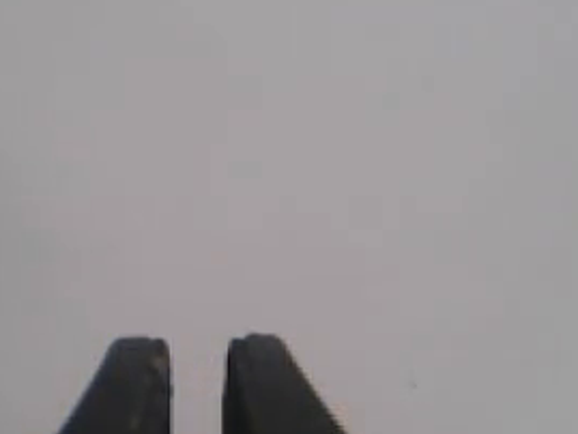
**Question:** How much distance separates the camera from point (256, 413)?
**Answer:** ~9.8 centimetres

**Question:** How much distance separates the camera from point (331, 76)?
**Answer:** ~63.1 centimetres

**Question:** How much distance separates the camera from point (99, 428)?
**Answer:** ~9.4 centimetres

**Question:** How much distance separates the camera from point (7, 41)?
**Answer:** ~61.5 centimetres

